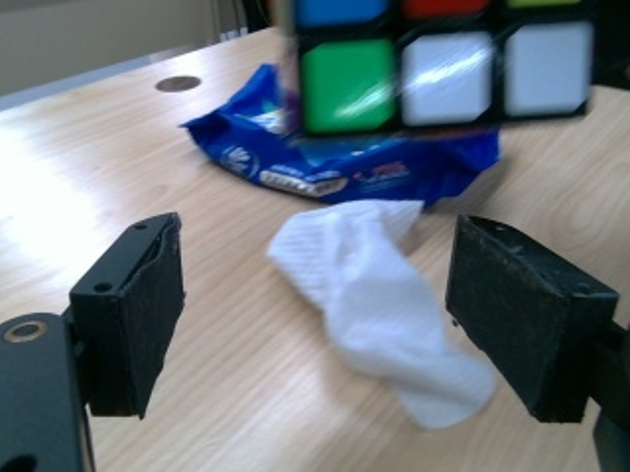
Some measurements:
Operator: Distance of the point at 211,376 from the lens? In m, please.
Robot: About 0.178 metres.
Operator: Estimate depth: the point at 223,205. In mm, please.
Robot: Roughly 275 millimetres.
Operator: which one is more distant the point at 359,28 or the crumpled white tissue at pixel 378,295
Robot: The crumpled white tissue at pixel 378,295 is the more distant one.
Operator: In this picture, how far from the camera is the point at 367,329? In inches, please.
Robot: Looks like 6.9 inches.
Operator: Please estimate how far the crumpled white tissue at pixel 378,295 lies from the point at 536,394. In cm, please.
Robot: Close to 10.8 centimetres.
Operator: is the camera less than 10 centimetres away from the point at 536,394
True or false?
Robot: True
